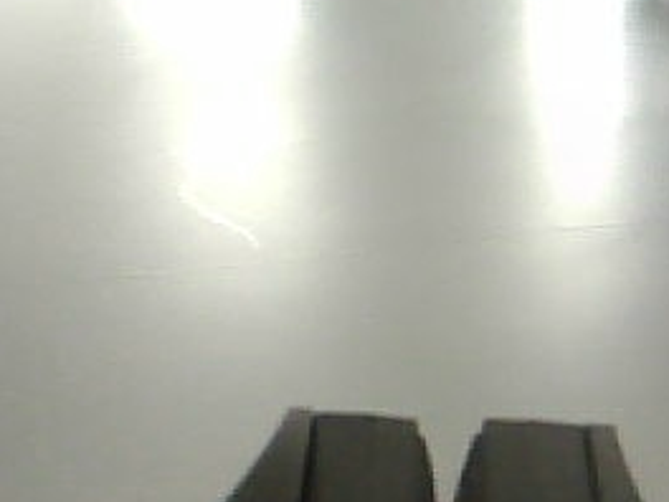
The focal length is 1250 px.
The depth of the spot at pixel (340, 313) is 2040 mm.
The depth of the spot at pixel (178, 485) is 1641 mm.
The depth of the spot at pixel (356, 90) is 3054 mm.
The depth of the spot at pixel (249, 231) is 2343 mm.
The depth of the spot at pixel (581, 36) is 3339 mm.
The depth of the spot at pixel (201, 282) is 2166 mm.
